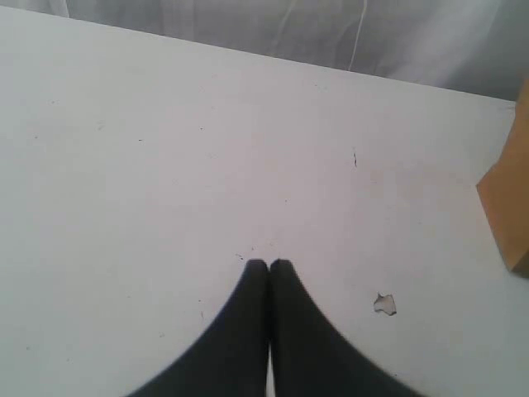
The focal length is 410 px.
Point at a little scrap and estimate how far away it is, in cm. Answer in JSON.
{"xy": [384, 303], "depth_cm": 36.4}
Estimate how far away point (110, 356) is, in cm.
29.9
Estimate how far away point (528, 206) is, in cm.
39.5
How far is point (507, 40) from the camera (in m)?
0.724
